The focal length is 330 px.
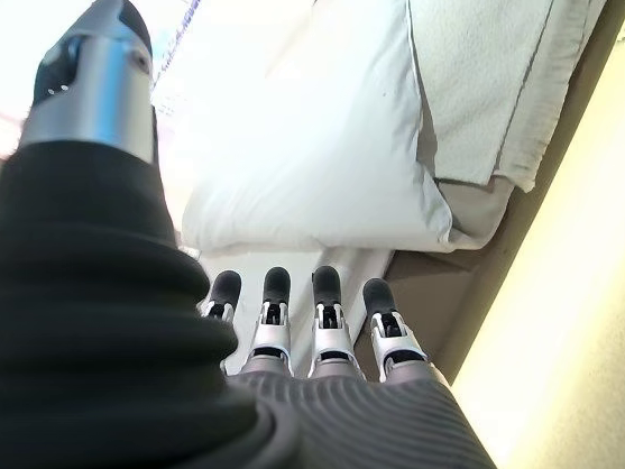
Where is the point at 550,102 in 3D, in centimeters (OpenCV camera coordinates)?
(35.6, -19.8, 54.9)

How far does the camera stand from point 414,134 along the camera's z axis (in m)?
0.56

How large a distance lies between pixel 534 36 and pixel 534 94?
0.10 meters

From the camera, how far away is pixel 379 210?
57.4cm

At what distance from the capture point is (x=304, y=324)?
679 mm

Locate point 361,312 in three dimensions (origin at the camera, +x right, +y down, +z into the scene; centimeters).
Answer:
(10.0, 16.1, 69.2)

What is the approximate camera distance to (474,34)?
0.60m

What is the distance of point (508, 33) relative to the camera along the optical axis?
23.10 inches

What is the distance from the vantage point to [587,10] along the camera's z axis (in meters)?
0.55

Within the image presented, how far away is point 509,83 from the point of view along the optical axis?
0.58 meters

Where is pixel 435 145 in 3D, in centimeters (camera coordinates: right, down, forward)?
(19.6, -14.2, 56.6)

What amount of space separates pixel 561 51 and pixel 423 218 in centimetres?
32.5

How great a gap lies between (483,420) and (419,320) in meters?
0.24

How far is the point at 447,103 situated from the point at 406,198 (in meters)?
0.18

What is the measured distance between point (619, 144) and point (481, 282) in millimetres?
319

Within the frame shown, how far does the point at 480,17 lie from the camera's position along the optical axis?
0.60 meters

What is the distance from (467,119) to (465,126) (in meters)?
0.01

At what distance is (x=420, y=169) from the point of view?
54.9 cm
